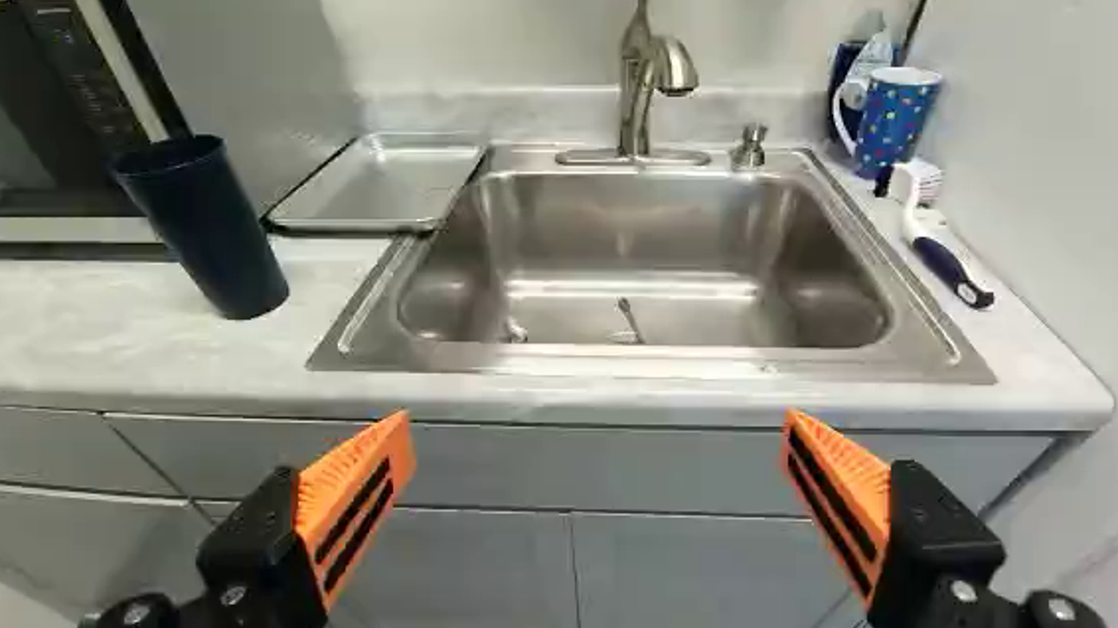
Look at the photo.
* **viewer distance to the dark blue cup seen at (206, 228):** 41.9 centimeters
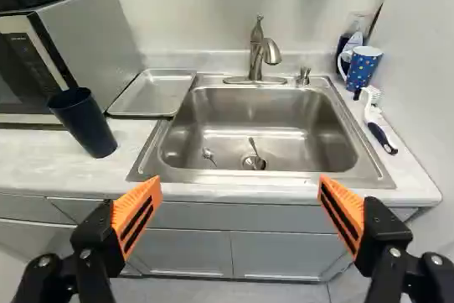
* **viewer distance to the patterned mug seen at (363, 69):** 66.1 centimeters
